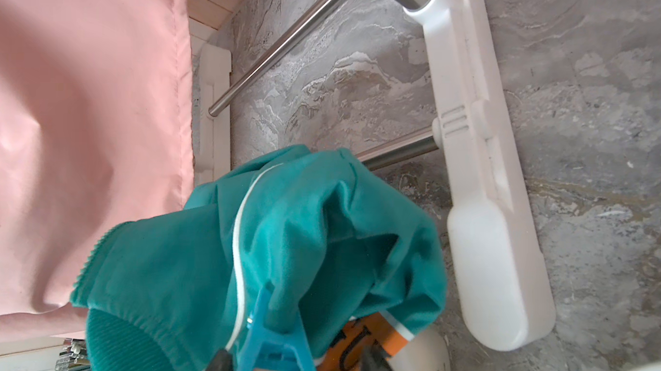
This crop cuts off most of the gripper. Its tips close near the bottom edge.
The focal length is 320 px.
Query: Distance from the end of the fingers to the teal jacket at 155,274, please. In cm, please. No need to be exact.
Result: Roughly 9cm
